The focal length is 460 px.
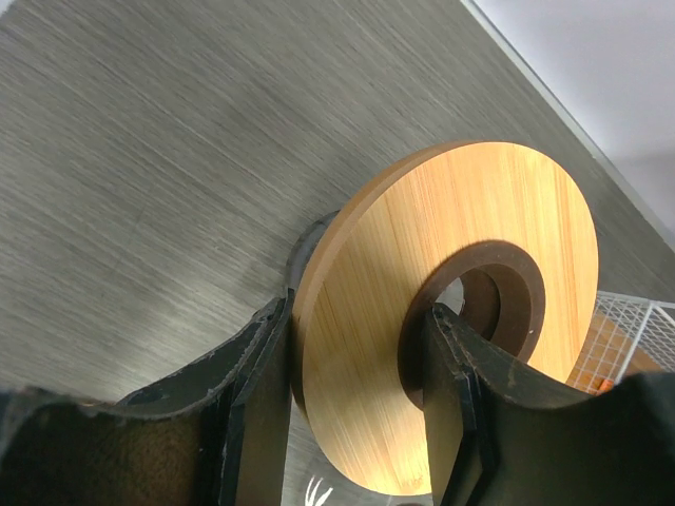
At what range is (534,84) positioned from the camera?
15.52 inches

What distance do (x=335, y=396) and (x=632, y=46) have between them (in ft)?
1.192

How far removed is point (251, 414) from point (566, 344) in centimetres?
12.6

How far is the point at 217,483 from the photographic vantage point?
0.070 m

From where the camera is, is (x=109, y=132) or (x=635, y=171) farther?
(x=635, y=171)

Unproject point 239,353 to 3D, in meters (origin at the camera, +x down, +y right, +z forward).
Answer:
(0.021, -0.021, 0.098)

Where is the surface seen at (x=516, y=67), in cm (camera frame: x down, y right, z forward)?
(-16.1, 15.6, 38.6)

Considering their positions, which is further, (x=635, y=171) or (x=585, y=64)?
(x=635, y=171)

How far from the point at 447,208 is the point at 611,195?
1.327 feet

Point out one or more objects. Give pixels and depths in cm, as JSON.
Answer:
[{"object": "grey wood-grain table", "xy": [112, 158], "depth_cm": 28.1}]

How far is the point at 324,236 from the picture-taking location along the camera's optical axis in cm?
12.5

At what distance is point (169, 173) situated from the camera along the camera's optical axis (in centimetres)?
29.3

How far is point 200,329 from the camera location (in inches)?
12.08

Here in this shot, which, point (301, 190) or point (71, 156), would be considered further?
point (301, 190)

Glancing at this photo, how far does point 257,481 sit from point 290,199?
0.244m

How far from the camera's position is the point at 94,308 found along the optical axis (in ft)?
0.930

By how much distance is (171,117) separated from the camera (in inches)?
11.43

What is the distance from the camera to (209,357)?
0.320ft
